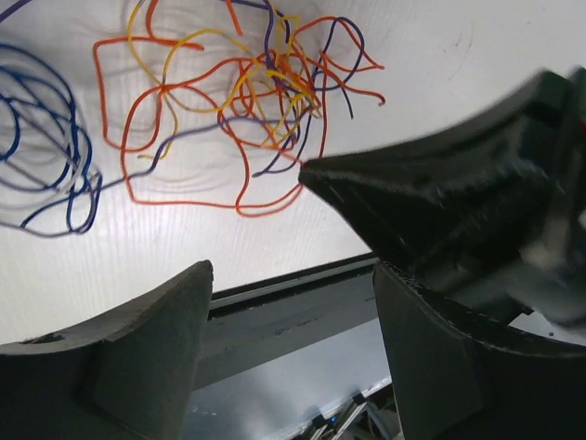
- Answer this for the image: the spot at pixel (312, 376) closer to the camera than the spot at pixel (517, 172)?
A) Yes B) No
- B
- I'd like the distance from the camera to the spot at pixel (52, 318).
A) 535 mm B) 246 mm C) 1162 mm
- B
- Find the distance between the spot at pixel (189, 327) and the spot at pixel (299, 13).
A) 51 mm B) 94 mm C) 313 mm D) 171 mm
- D
